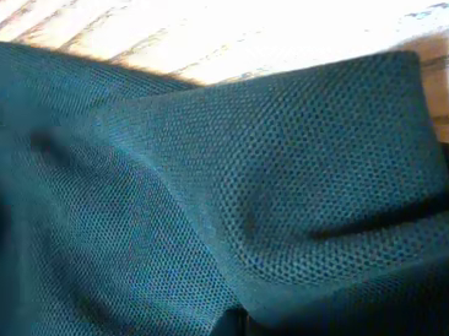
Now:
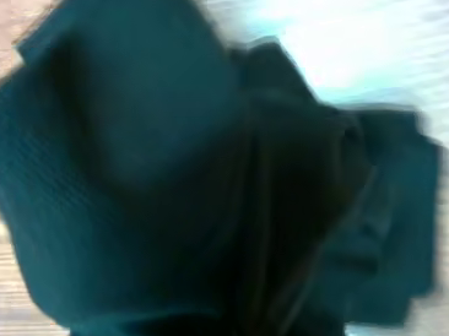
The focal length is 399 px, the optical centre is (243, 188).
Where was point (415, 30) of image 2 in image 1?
out of view
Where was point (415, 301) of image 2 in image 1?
out of view
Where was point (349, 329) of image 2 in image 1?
out of view
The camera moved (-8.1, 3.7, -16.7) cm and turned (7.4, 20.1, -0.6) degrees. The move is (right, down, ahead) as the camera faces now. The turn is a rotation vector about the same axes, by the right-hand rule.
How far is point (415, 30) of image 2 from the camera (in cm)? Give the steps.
Match in image 1: out of view, so can't triangulate
Estimated depth ≈ 24.1 cm
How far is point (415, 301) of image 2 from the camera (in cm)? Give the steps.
Match in image 1: out of view, so can't triangulate
Estimated depth ≈ 26.7 cm
